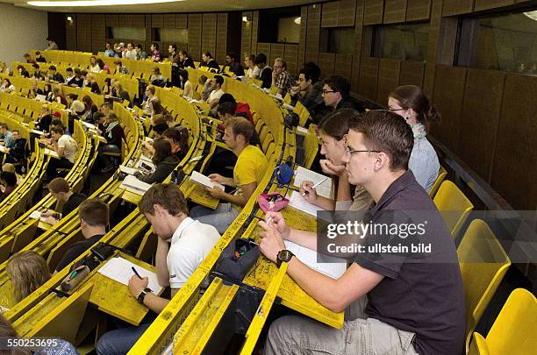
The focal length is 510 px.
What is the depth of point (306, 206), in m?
2.900
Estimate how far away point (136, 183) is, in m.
4.232
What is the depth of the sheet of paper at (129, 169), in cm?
499.2
